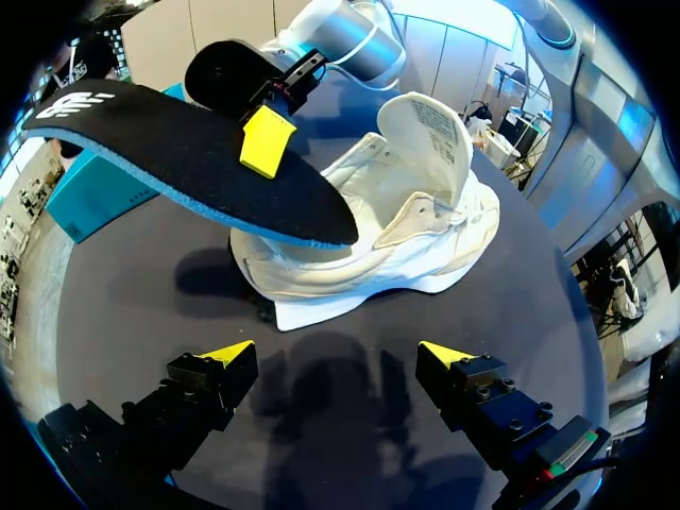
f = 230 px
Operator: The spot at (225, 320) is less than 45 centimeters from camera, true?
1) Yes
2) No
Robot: 1
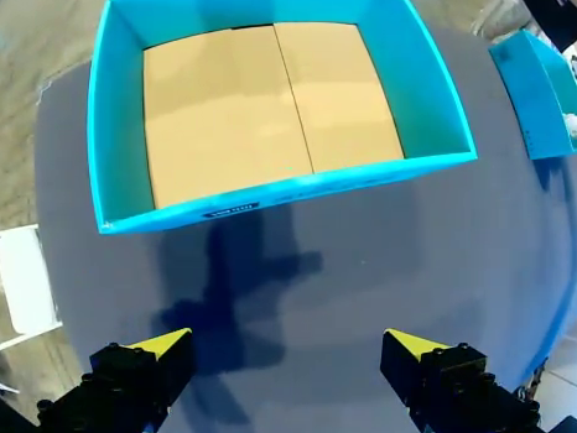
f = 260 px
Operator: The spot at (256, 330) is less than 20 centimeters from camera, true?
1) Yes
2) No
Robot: 2
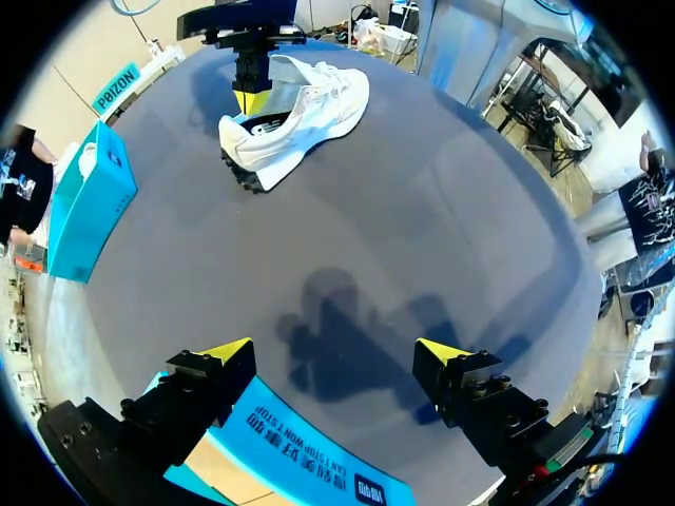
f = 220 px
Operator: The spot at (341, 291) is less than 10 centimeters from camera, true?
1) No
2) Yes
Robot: 1
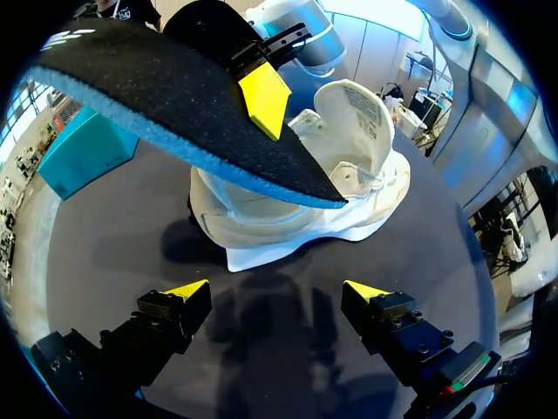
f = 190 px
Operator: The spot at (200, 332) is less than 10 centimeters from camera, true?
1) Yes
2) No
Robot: 2
